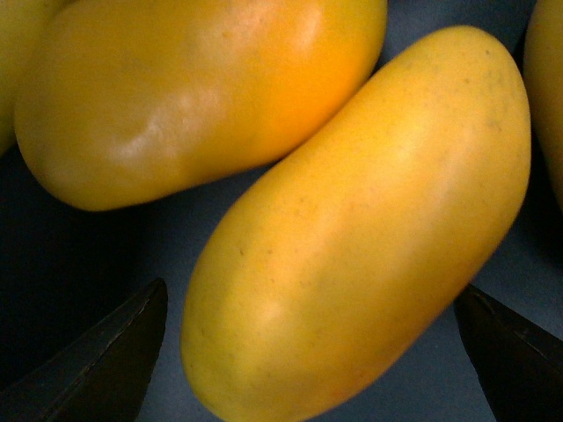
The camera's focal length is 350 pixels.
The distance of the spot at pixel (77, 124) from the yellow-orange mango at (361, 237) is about 0.08 m.
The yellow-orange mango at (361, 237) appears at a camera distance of 0.07 m.
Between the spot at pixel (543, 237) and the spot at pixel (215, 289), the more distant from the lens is the spot at pixel (543, 237).
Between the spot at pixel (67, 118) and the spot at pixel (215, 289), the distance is 0.06 m.
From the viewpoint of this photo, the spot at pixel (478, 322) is 0.09 m away.
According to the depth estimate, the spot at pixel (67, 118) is 0.09 m from the camera.
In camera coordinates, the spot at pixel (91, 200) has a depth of 0.10 m.
